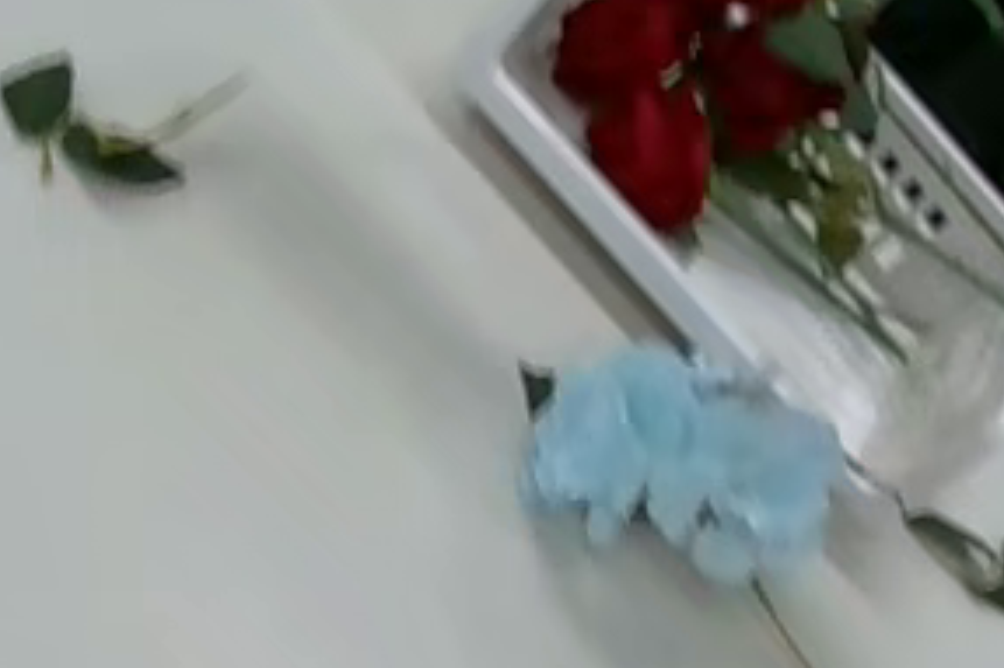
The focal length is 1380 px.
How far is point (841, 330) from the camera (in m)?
0.92
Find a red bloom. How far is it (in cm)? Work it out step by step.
Pixel: (659, 152)
Edge pixels: (648, 92), (648, 222)
Apparent span = 222 - 92 = 130 px
Actual span: about 7.3 cm
Distance = focal length * actual span / apparent span = 1380 * 7.3 / 130 = 77.5 cm
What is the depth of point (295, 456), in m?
0.58
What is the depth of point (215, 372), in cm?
57.6
